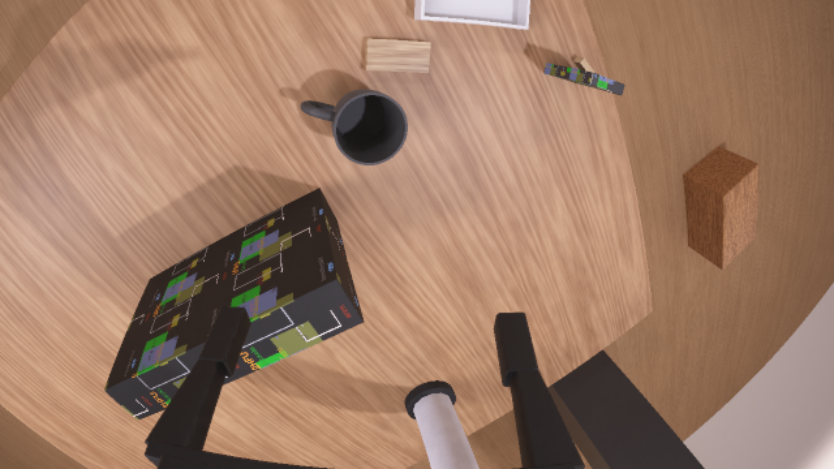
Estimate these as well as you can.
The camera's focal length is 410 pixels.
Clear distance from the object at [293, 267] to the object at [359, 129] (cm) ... 6.0
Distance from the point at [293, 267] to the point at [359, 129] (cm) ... 18.3
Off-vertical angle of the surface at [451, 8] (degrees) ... 90
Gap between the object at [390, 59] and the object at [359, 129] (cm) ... 2.0
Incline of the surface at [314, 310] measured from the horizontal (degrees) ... 0
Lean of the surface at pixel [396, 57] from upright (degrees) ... 90
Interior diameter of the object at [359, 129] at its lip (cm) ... 6.6
